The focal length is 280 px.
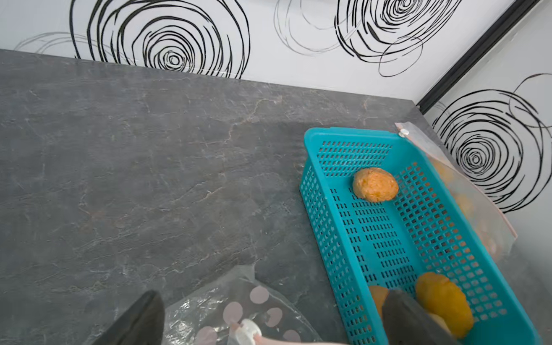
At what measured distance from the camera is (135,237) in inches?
14.32

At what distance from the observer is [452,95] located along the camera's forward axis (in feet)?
2.760

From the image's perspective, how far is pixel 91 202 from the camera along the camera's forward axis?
364 millimetres

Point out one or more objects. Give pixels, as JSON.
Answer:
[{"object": "white slider", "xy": [251, 330]}]

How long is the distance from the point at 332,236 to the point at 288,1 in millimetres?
408

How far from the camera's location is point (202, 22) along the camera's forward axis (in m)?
0.502

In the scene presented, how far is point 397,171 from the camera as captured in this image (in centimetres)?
56.3

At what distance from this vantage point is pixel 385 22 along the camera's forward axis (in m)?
0.619

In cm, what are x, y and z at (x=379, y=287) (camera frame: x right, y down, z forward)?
(14.4, 14.9, 40.8)

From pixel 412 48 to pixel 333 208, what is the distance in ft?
1.811

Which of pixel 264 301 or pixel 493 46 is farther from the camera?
pixel 493 46

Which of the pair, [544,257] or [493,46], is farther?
[493,46]

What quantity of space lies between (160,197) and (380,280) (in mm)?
362

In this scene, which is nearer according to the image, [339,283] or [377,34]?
[339,283]

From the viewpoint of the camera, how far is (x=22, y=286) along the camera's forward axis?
0.298 meters

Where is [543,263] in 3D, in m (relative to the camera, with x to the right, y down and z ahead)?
(0.622, 0.196, 0.676)

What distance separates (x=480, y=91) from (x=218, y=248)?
2.662 feet

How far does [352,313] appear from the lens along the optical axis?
0.376 m
